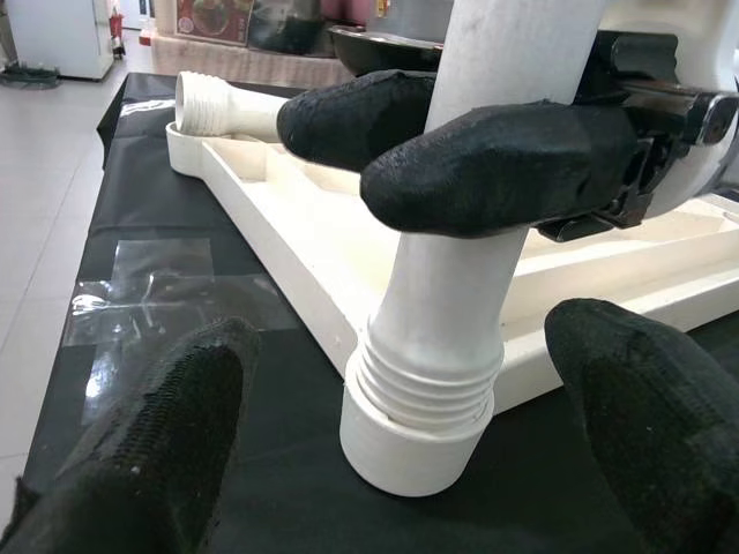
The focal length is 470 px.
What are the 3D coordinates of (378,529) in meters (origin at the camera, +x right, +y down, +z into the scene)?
(0.004, 0.096, 0.177)

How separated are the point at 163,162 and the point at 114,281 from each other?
19.9 centimetres

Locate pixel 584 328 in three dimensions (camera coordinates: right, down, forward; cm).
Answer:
(4.1, 1.0, 8.8)

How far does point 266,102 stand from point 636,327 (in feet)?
1.410

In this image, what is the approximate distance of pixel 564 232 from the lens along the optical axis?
0.131 m

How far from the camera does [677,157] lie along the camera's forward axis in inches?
4.84

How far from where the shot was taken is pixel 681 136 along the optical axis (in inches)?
4.39

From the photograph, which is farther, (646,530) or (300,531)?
(300,531)

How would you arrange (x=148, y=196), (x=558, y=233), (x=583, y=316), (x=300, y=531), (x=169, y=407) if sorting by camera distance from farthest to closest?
(x=148, y=196) > (x=300, y=531) > (x=558, y=233) > (x=583, y=316) > (x=169, y=407)

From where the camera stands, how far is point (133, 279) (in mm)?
287

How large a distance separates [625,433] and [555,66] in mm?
80

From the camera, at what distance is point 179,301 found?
0.905 ft

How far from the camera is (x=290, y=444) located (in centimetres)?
20.1

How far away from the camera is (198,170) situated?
40.5 cm

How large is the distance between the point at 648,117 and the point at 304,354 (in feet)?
0.615

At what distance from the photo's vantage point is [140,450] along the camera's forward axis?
0.201ft

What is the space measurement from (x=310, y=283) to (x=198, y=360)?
0.522ft

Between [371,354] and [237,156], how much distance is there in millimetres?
306

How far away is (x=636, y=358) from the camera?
7.3 centimetres

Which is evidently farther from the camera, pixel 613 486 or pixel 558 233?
pixel 558 233

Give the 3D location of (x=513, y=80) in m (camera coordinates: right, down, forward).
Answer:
(0.033, -0.045, 0.105)

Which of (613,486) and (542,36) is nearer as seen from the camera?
(613,486)

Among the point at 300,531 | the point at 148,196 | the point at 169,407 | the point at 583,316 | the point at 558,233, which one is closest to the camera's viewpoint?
the point at 169,407
